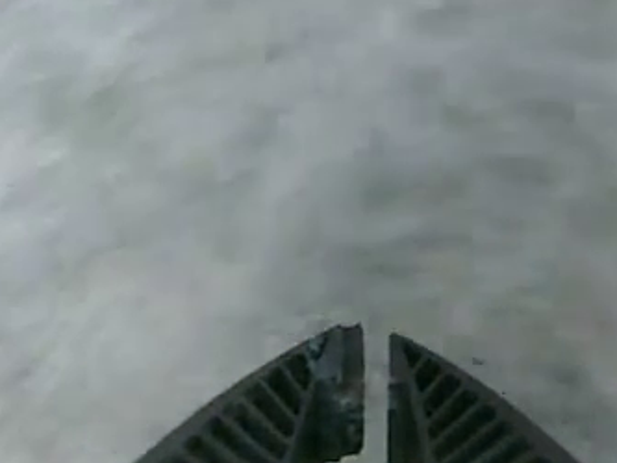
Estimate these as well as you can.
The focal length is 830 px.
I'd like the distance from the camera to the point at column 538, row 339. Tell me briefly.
The distance from the camera to the point at column 538, row 339 is 5.2 inches.
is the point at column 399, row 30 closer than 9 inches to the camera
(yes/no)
yes
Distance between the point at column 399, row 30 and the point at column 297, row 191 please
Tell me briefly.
Straight-line distance, the point at column 399, row 30 to the point at column 297, row 191: 1.3 inches.
